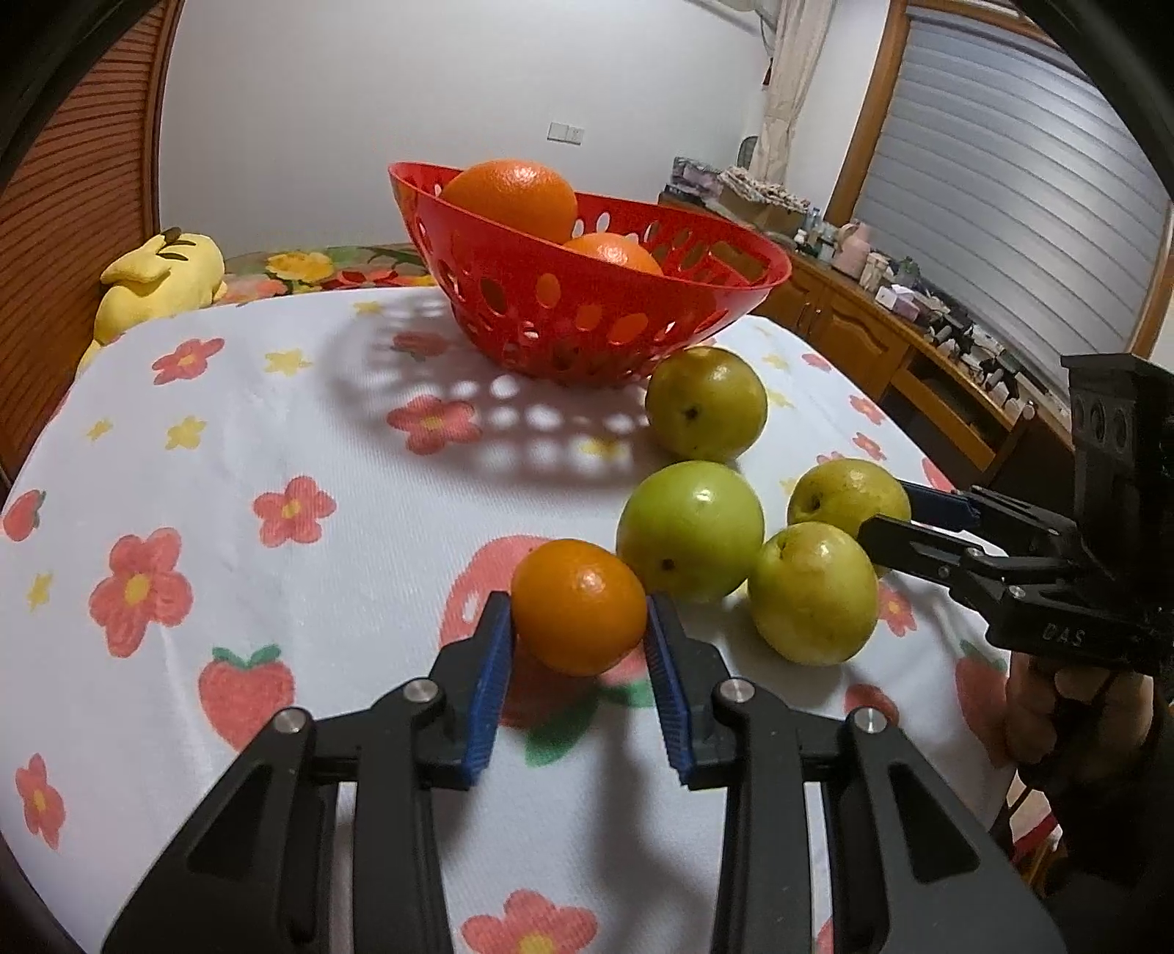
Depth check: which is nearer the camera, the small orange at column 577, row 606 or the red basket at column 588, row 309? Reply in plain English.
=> Of the small orange at column 577, row 606 and the red basket at column 588, row 309, the lower depth value goes to the small orange.
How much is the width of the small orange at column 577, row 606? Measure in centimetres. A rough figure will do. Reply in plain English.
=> The true width of the small orange at column 577, row 606 is 3 centimetres.
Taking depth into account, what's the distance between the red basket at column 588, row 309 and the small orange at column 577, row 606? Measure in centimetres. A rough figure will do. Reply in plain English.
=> Between the red basket at column 588, row 309 and the small orange at column 577, row 606, the distance is 13 centimetres.
